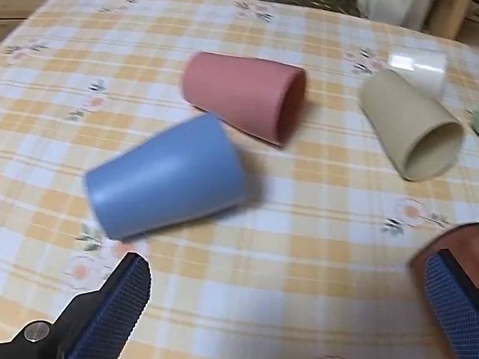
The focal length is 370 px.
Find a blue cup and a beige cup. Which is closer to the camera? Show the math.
Blue cup: pixel (185, 172), depth ≈ 23.7 cm
Beige cup: pixel (401, 131), depth ≈ 31.6 cm
Compare the depths: 23.7 < 31.6
Closer to the camera: blue cup
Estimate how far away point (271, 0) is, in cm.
62.5
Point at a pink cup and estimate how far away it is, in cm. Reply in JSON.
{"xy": [259, 96], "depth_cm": 30.2}
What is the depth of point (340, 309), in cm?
24.5
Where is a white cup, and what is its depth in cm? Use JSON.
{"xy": [425, 68], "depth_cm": 39.5}
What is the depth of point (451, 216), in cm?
31.7
